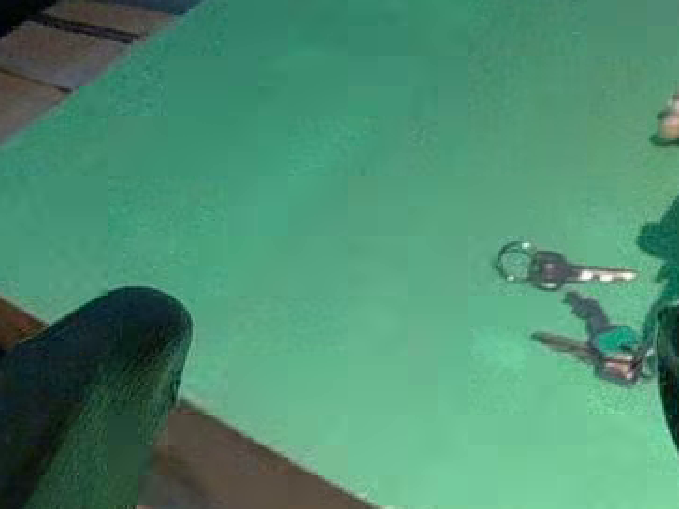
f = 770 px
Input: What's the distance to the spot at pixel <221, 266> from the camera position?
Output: approx. 41 centimeters
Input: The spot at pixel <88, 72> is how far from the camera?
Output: approx. 78 centimeters
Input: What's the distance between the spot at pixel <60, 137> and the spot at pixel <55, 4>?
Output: approx. 45 centimeters
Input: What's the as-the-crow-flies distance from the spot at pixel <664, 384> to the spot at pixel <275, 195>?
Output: approx. 36 centimeters
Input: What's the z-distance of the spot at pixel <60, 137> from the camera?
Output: approx. 51 centimeters
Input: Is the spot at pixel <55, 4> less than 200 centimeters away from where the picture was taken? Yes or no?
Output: yes
